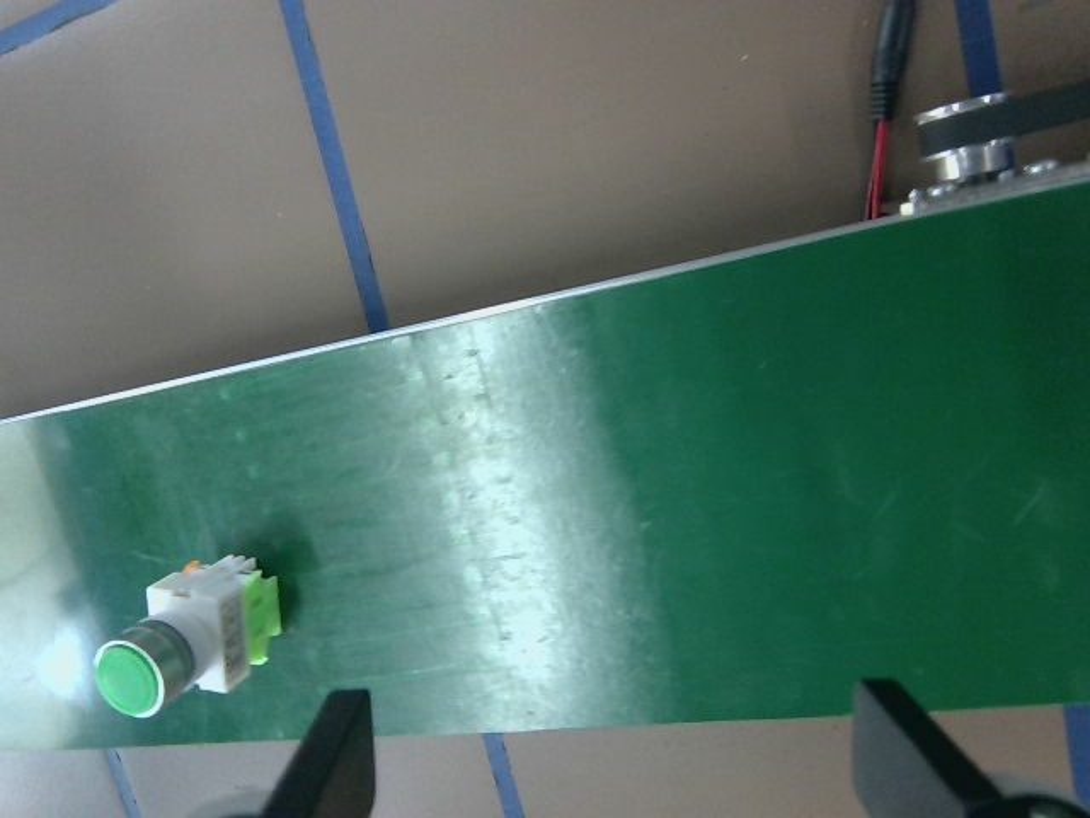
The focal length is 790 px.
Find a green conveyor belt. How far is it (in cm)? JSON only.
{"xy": [736, 486], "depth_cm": 24.0}
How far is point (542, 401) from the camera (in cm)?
25.2
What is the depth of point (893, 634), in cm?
23.6
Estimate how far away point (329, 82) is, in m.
0.32
